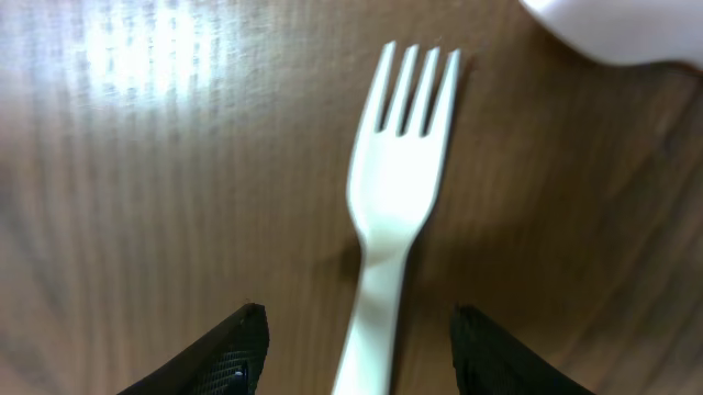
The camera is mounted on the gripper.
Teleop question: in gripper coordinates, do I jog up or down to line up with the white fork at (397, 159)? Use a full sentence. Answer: To aim directly at the white fork at (397, 159), the end effector must shift, in its own frame, up.
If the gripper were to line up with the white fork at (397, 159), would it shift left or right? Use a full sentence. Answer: Measured against the claw, the white fork at (397, 159) lies right.
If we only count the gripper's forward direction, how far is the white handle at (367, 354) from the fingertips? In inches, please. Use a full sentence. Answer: Looking down the gripper's axis, the fingertips are behind the white handle at (367, 354) by 0.9 in.
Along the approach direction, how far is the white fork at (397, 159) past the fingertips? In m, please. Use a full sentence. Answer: Only counting the approach direction, the white fork at (397, 159) is forward of the fingertip plane by 0.029 m.
